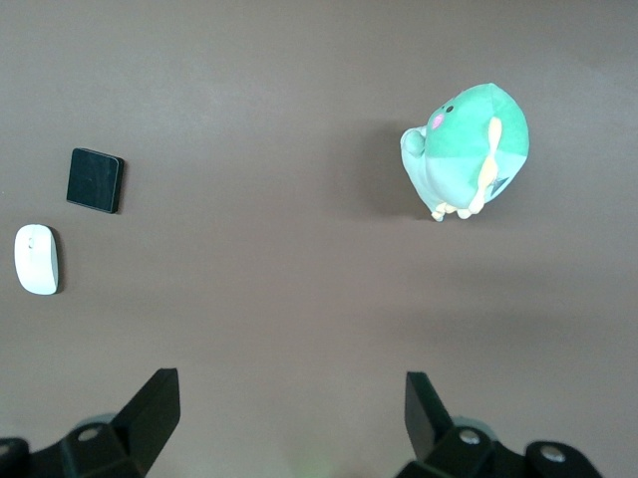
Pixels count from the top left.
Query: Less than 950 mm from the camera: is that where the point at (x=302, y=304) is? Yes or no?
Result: yes
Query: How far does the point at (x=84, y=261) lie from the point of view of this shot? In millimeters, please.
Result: 611
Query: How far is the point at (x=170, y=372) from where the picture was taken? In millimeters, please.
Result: 142
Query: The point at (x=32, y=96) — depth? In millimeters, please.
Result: 566
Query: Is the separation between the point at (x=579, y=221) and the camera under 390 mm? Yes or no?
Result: no
